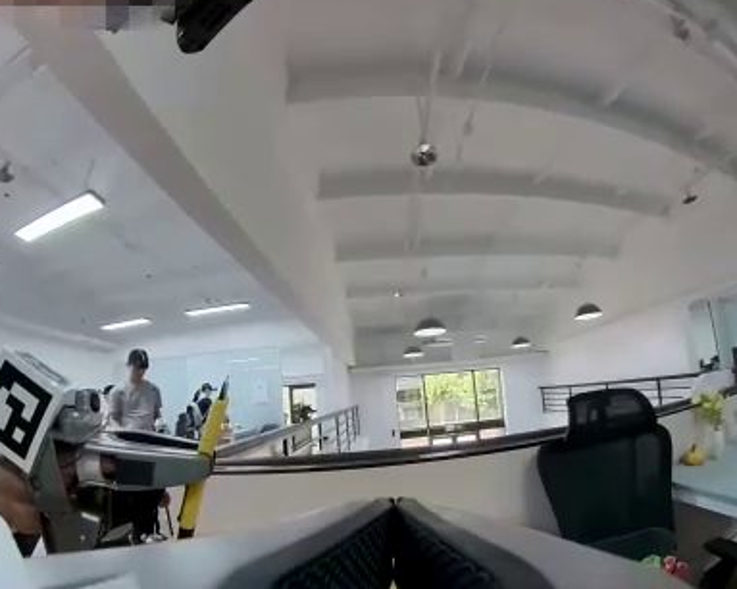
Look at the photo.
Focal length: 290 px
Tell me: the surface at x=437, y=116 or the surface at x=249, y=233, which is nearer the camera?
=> The surface at x=249, y=233
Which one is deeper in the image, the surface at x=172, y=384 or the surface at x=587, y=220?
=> The surface at x=172, y=384
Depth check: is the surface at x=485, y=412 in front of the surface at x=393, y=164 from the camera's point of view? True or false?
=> False
